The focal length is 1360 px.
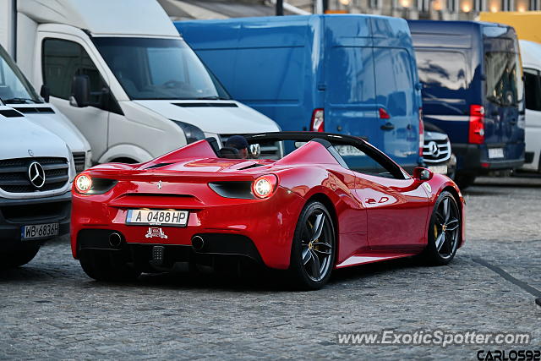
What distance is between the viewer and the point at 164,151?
1423 cm

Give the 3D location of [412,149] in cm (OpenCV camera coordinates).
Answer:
(195, -43, 1872)

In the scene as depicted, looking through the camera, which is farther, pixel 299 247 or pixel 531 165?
pixel 531 165

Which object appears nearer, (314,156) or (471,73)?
(314,156)

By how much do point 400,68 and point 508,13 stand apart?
9542 millimetres

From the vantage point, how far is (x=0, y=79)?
42.0ft

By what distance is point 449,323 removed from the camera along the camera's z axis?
26.0ft

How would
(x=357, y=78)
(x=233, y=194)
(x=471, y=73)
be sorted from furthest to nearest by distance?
(x=471, y=73) → (x=357, y=78) → (x=233, y=194)

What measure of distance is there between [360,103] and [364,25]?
101 centimetres

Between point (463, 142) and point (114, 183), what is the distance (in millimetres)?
13144

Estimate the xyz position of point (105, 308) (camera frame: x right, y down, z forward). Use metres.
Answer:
(-1.03, 0.80, 8.51)

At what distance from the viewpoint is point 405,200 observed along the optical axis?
10742mm

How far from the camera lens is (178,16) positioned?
27828mm

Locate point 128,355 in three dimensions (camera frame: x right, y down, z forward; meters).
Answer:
(-0.71, 0.87, 6.78)

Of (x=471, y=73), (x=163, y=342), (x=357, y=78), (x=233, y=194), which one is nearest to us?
(x=163, y=342)

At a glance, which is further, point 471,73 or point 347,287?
point 471,73

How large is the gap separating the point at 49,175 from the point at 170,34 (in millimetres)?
5753

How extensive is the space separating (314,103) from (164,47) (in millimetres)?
2356

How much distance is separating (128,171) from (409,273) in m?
2.58

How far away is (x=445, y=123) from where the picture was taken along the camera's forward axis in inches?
863

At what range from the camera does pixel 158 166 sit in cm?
963

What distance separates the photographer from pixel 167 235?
9.16 m

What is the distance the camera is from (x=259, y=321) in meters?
7.96
